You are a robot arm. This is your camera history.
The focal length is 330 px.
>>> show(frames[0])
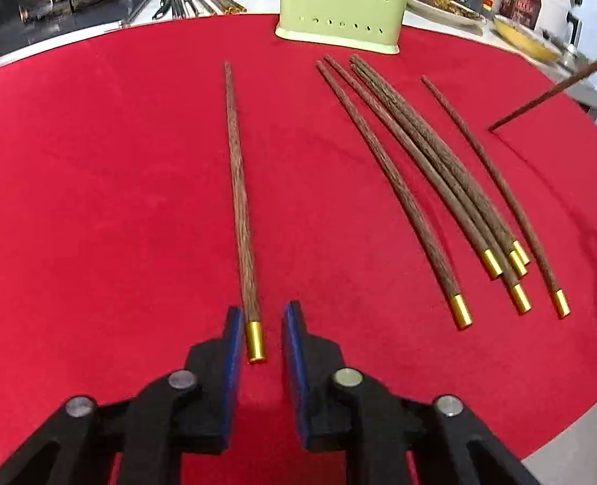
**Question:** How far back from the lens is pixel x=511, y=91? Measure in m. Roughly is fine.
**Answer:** About 0.32m.

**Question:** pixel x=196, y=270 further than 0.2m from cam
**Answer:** nope

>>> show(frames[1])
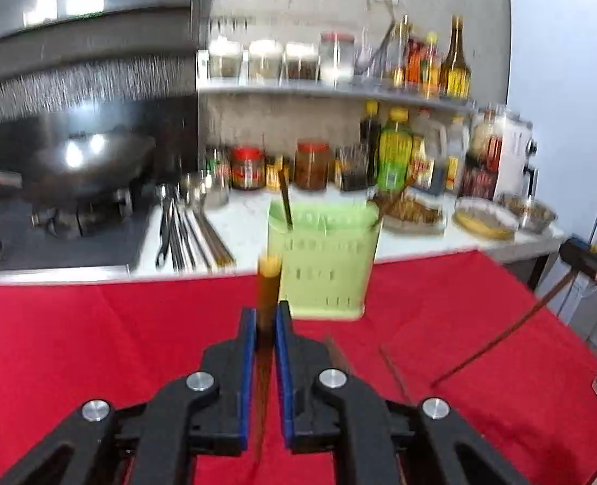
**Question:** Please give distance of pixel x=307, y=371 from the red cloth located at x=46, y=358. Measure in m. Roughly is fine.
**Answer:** approx 0.39m

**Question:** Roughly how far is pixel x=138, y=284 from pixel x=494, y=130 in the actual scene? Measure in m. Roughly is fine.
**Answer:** I get 0.95m.

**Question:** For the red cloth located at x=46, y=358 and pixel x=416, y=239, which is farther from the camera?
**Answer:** Looks like pixel x=416, y=239.

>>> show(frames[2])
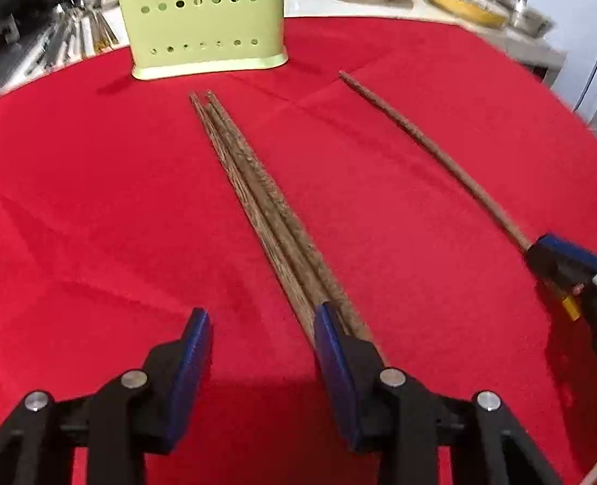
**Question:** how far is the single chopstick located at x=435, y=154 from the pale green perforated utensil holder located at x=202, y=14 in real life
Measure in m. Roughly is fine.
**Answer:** Best guess: 0.21m.

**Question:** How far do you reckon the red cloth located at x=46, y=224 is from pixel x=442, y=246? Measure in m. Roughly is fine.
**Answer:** It's about 0.23m.

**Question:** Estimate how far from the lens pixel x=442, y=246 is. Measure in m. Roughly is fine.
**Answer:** About 0.17m from the camera.

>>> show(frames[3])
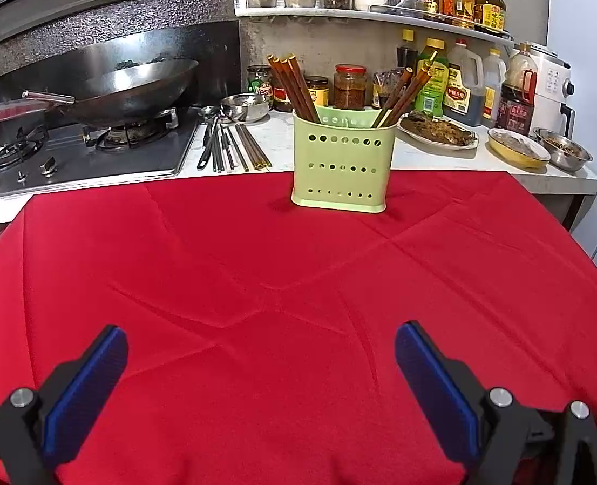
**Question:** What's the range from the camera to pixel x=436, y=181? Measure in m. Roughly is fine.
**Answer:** Around 0.57m.

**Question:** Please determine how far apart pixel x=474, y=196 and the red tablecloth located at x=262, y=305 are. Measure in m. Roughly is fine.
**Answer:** It comes to 0.43m.

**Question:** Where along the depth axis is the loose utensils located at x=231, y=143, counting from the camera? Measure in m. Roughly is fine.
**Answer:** Around 0.68m.

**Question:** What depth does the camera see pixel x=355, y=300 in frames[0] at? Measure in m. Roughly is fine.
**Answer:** It's roughly 0.14m from the lens.

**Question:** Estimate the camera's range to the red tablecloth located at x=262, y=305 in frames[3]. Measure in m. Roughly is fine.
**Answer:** It's roughly 0.34m from the lens.

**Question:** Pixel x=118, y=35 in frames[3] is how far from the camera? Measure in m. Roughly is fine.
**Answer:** Roughly 0.70m.

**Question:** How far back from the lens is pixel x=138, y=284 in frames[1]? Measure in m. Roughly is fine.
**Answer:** Approximately 0.46m.

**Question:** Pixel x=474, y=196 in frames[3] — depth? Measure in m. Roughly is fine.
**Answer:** About 0.53m.

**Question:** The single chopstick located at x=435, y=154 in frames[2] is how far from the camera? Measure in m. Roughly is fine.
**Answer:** Looks like 0.21m.

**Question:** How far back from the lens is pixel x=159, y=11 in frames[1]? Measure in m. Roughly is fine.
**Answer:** 0.60m or so.

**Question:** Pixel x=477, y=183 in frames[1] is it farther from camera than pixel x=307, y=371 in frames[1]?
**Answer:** yep

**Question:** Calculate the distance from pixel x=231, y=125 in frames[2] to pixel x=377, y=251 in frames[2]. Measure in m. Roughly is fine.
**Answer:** Approximately 0.12m.

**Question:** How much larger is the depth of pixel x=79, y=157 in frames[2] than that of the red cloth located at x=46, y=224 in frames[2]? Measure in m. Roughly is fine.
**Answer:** 0.03m behind.

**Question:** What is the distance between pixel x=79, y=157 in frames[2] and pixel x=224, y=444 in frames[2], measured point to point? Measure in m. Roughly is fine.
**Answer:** Straight line: 0.20m.

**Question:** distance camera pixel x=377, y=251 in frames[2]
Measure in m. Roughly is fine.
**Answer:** Somewhere near 0.16m.

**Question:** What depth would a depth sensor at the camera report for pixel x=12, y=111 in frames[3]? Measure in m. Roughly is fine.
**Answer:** Roughly 0.39m from the viewpoint.

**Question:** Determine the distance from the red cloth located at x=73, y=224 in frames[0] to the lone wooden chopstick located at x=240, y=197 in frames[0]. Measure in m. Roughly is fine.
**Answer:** Somewhere around 0.09m.

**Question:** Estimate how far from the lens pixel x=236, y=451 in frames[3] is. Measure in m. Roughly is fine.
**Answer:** The camera is 0.22m from pixel x=236, y=451 in frames[3].

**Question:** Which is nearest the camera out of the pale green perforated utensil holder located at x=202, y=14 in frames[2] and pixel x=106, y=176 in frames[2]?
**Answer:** Pixel x=106, y=176 in frames[2] is closer to the camera.

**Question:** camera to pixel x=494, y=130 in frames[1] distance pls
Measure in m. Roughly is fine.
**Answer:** 0.80m, roughly.

